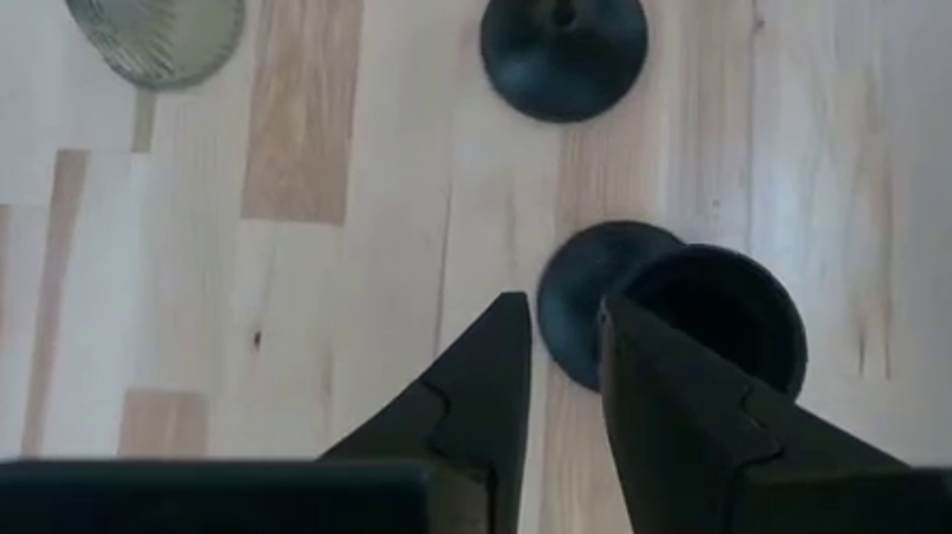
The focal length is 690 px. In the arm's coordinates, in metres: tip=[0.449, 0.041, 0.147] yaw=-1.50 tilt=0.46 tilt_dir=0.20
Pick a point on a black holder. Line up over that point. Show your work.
Black holder: at (607, 257)
Going straight down, the gripper lands at: (557, 295)
Offset right in the image ≈ 0.019 m
Offset up in the image ≈ 0.014 m
Image right, in the arm's axes = (cos(yaw), sin(yaw)) = (cos(-1.50), sin(-1.50)) = (0.071, -0.997)
Image up, in the arm's axes = (-sin(yaw), cos(yaw)) = (0.997, 0.071)
Move = offset right · image right + offset up · image up = 0.019 · (0.071, -0.997) + 0.014 · (0.997, 0.071) = (0.015, -0.018) m
Goal = tip + move = (0.449, 0.041) + (0.015, -0.018) = (0.464, 0.023) m
Distance to move = √(0.015² + (-0.018)²) = 0.023 m
Lined up to begin with (within 0.02 m)? 0.023 ≥ 0.02, so no
